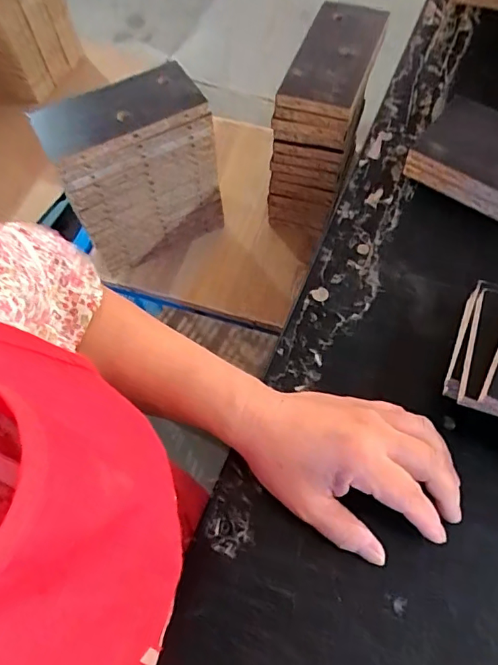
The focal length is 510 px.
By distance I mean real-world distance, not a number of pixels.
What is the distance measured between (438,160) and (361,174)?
0.070m

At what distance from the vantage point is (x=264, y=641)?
319mm

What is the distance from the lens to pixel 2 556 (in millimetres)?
143

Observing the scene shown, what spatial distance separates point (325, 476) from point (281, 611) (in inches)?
3.63

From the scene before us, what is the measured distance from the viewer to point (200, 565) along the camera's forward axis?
0.340 metres

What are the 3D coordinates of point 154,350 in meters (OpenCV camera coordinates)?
(-0.066, 0.012, 0.356)

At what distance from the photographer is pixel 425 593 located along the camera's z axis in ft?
1.072

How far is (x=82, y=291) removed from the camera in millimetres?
375

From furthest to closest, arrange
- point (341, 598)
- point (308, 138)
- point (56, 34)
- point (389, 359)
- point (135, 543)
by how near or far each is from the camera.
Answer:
point (56, 34)
point (308, 138)
point (389, 359)
point (341, 598)
point (135, 543)

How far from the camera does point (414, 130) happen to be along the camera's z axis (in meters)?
0.521

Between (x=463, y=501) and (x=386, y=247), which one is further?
(x=386, y=247)

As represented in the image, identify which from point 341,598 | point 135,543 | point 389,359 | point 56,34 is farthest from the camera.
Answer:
point 56,34

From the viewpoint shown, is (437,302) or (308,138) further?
(308,138)

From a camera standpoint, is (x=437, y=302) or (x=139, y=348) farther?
(x=437, y=302)

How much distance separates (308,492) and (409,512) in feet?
0.202

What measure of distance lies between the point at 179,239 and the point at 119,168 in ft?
0.595

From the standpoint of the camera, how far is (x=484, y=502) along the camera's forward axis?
0.354 meters

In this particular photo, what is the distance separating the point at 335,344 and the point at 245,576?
183mm

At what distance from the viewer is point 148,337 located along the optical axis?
14.35 inches

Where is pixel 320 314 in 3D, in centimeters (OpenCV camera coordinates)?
(5.9, -1.5, 42.5)

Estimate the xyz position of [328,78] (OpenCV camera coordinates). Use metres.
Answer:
(0.090, -0.287, 0.580)

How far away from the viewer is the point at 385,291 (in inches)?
17.14
